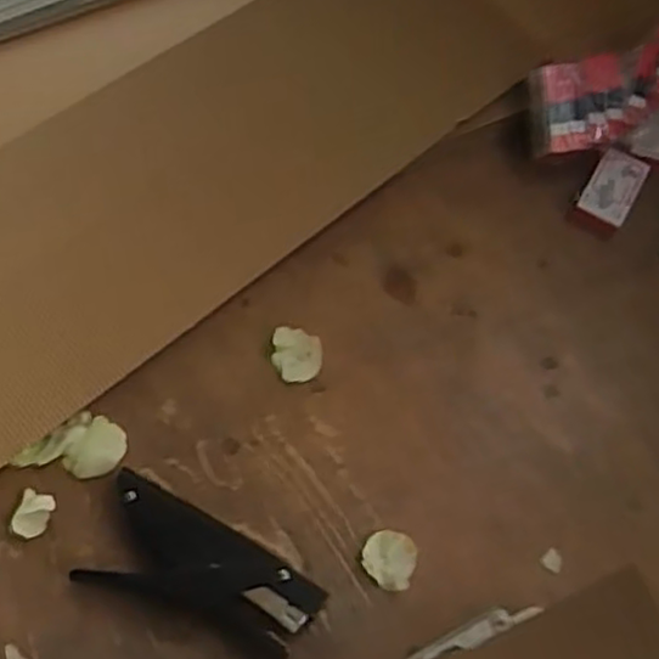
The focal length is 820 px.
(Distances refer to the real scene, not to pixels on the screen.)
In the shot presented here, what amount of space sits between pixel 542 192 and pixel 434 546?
0.30 m

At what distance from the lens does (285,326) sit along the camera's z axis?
1.959 feet

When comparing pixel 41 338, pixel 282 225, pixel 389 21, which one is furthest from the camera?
pixel 389 21

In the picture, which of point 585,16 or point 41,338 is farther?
point 585,16

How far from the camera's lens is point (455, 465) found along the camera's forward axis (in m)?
0.56

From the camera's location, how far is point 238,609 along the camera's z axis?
0.50 metres

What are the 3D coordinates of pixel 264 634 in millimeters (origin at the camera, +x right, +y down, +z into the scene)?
(-40, 186, 501)

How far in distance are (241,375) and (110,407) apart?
0.09 meters

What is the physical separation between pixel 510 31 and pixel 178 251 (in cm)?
35.2

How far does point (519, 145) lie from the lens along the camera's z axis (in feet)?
2.21

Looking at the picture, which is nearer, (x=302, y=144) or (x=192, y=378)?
(x=192, y=378)

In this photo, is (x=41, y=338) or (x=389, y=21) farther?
(x=389, y=21)

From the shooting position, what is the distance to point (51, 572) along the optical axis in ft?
1.68

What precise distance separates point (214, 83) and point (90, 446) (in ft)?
1.00

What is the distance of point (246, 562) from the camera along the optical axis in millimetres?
507

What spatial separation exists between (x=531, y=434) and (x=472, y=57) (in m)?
0.33

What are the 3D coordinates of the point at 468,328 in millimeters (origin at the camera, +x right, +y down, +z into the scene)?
(103, 0, 613)

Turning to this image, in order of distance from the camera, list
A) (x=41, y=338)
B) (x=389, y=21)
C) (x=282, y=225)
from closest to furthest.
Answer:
1. (x=41, y=338)
2. (x=282, y=225)
3. (x=389, y=21)

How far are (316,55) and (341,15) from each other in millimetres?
49

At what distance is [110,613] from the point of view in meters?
0.51

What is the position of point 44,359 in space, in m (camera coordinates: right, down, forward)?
(-0.195, 0.020, 0.561)

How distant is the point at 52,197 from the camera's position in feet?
1.99

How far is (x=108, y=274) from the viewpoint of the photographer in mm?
587
